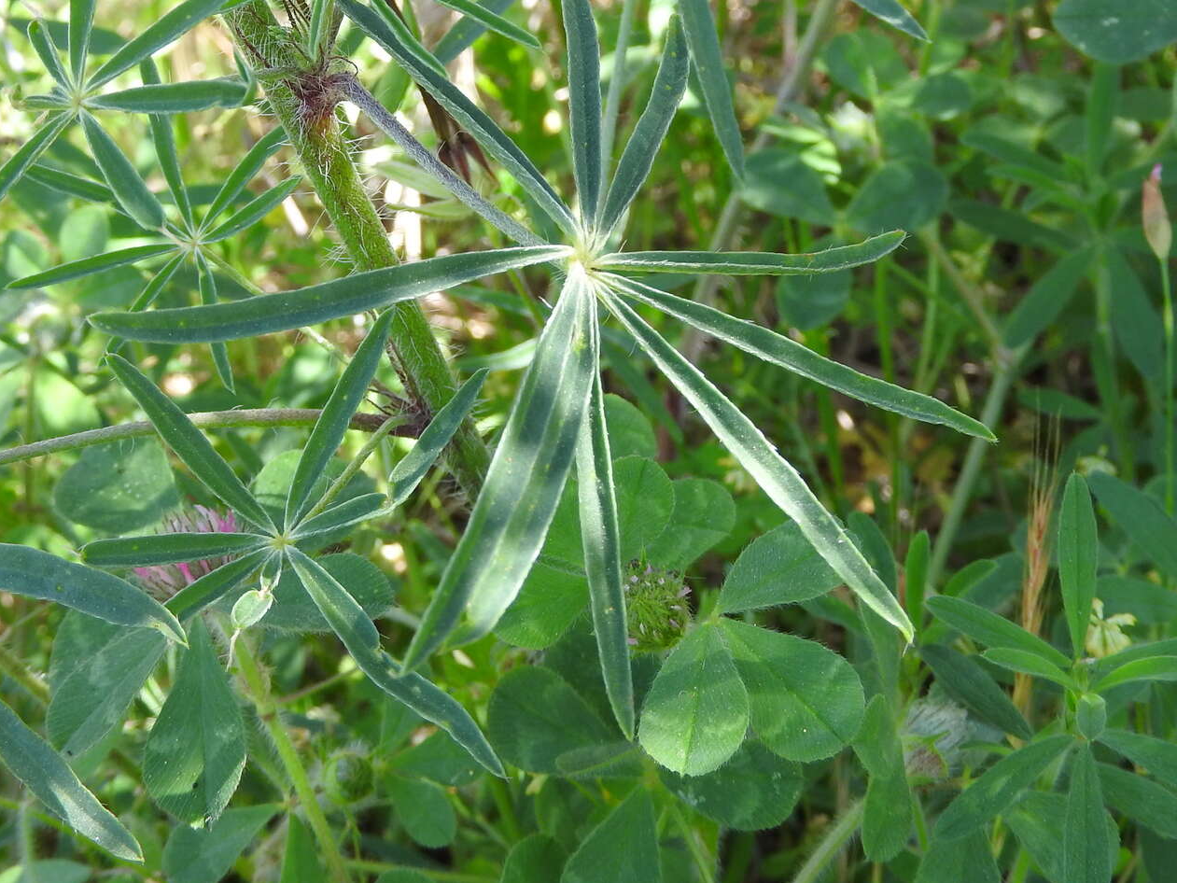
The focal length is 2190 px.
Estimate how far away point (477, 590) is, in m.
0.143
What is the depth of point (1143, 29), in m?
0.243
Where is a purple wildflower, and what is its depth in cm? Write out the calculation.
Position in the image: (187, 569)
Endpoints: (150, 594), (222, 510)
Size in the image = sqrt((222 - 150)^2 + (594 - 510)^2) = 111 px
Actual size ≈ 1.0 cm
Depth = focal length * actual size / size in the image = 2190 * 1.0 / 111 = 19.7 cm
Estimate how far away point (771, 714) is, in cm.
17.8
